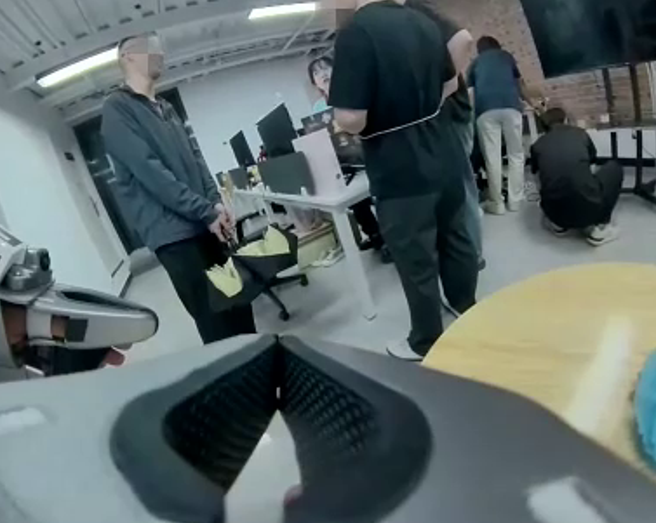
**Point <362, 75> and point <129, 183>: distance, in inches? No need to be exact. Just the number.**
34

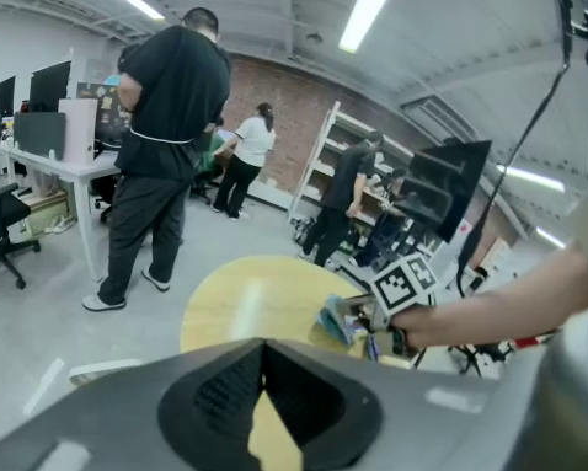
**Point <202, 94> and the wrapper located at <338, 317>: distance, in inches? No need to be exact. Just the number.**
35

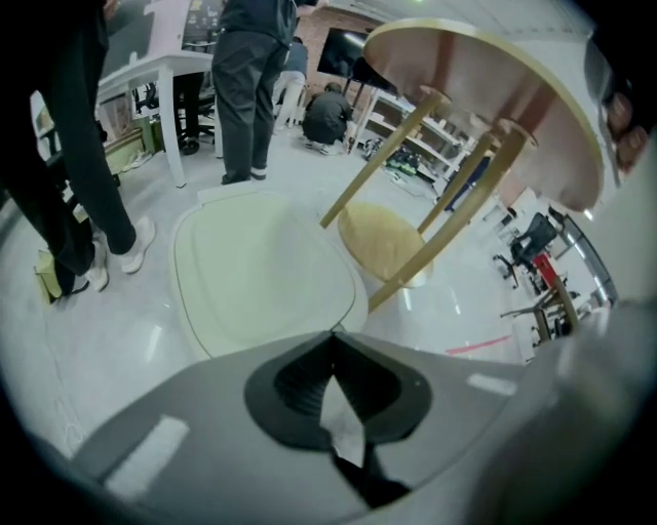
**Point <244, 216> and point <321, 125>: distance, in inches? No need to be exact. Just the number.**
67

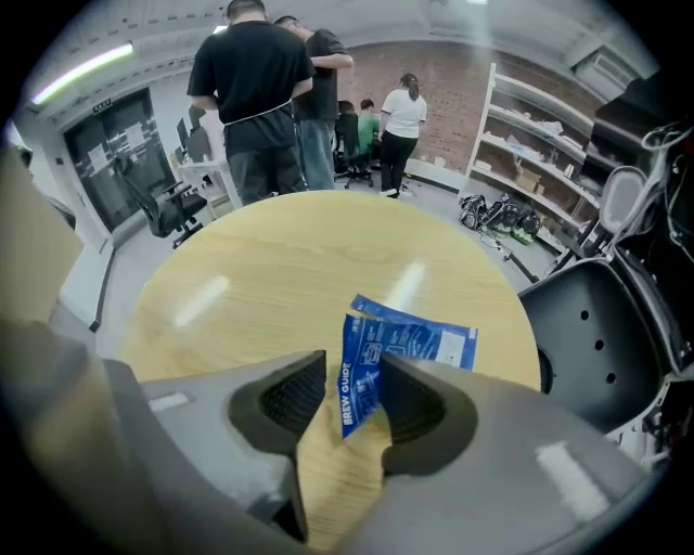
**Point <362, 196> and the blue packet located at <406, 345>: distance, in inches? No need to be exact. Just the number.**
12

